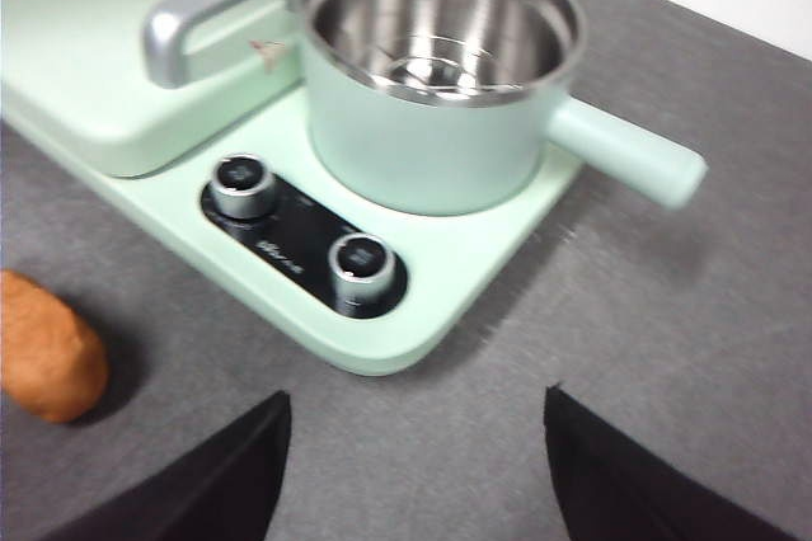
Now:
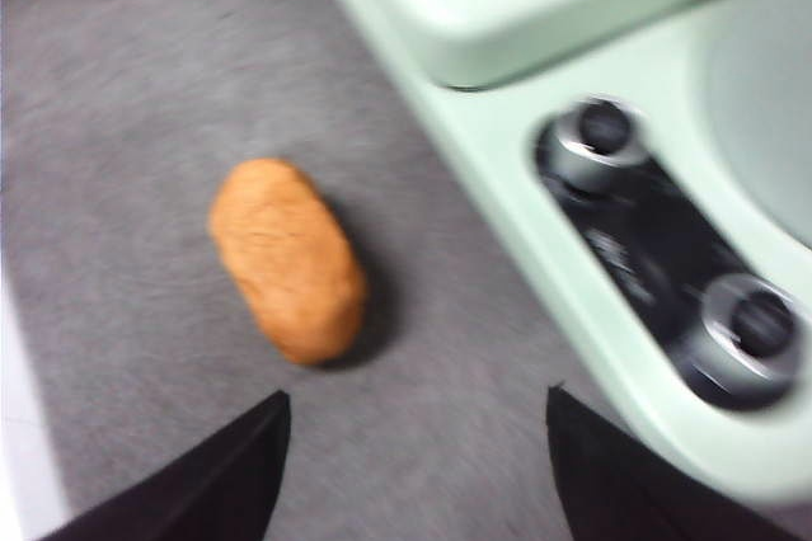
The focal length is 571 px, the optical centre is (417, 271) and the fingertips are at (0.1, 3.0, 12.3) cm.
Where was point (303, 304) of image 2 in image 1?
[44, 364]
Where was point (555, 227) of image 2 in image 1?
[231, 248]
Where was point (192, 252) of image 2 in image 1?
out of view
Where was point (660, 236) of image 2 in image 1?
[302, 231]
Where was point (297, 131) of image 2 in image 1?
[21, 251]
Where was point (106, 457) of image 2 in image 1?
out of view
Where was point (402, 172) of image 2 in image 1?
[118, 256]
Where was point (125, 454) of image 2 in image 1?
out of view
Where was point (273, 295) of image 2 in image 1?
[16, 366]
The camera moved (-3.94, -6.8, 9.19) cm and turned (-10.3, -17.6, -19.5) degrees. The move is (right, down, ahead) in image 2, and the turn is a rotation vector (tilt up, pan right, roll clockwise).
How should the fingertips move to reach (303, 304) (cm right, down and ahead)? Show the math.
In image 1: (44, 364)
Lens distortion: small
Corrected for the turn = (44, 364) rotated by (10.3, 17.6, 19.5) degrees = (263, 171)
Disparity in y = 171 - 304 = -133 px
Pixels from centre = 171 - 271 = -100 px
Depth = (focal length * move down - pixels from centre * move ahead) / disparity = (571 * (-6.8) - (-100) * 9.19) / (-133) = (-3882.8 - (-919)) / (-133) = -2963.8 / (-133) = 22.3 cm
Right of the camera = (x - centre x) * depth / focal length = (303 - 417) * 22.3 / 571 = -4.5 cm
Down from the camera = (y - centre y) * depth / focal length = (304 - 271) * 22.3 / 571 = 1.3 cm
Offset = (right, down, depth) - fingertips = (-4.5, 1.3, 22.3) - (0.1, 3.0, 12.3) = (-4.6, -1.7, 10.0) cm
Between the fingers? no
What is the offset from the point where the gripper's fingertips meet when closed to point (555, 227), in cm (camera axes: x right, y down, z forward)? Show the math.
In image 1: (231, 248)
Lens distortion: small
Corrected for the turn = (231, 248) rotated by (10.3, 17.6, 19.5) degrees = (442, 117)
Disparity in x = 442 - 555 = -113 px
Pixels from centre = 442 - 417 = 25 px
Depth = (focal length * move right - pixels from centre * move ahead) / disparity = (571 * (-3.94) - 25 * 9.19) / (-113) = (-2249.74 - 229.75) / (-113) = -2479.49 / (-113) = 21.9 cm
Right of the camera = (x - centre x) * depth / focal length = (555 - 417) * 21.9 / 571 = 5.3 cm
Down from the camera = (y - centre y) * depth / focal length = (227 - 271) * 21.9 / 571 = -1.7 cm
Offset = (right, down, depth) - fingertips = (5.3, -1.7, 21.9) - (0.1, 3.0, 12.3) = (5.2, -4.7, 9.6) cm
Between the fingers? no
